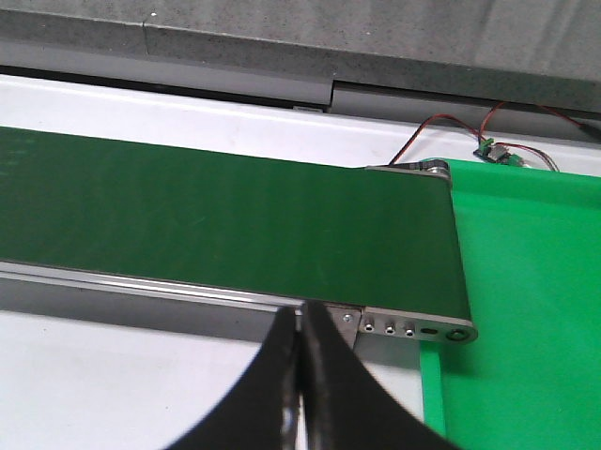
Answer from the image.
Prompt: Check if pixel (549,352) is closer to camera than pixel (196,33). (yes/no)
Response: yes

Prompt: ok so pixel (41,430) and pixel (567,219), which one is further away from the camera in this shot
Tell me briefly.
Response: Farther: pixel (567,219)

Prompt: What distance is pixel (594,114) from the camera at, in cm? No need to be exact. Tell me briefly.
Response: I'd estimate 57cm.

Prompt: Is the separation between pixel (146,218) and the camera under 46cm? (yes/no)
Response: yes

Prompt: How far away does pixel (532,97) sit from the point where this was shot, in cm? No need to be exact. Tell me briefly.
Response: It's roughly 54cm from the lens.

